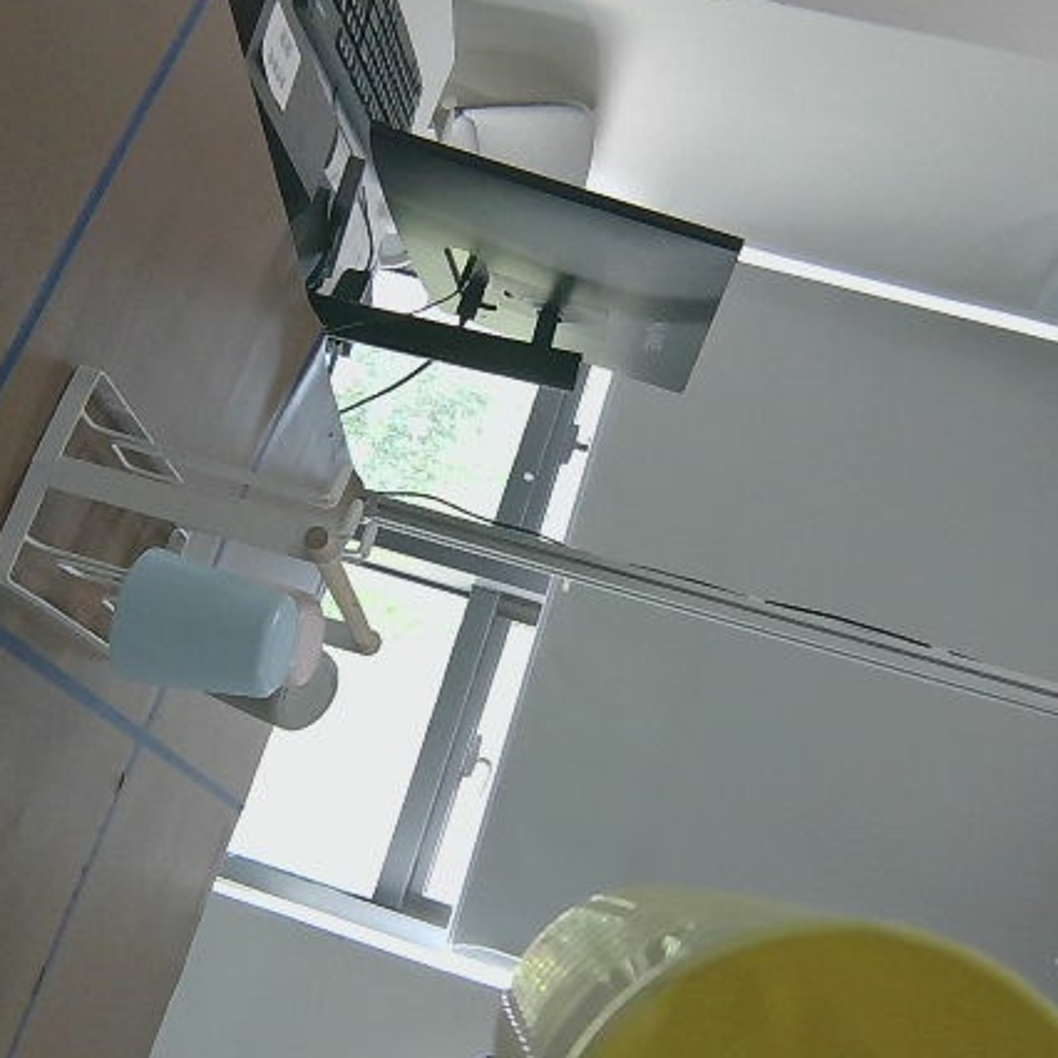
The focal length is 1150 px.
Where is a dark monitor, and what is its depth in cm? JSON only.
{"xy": [557, 264], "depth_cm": 106.1}
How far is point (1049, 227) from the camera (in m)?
2.39
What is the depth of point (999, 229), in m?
2.44
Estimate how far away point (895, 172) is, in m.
2.38
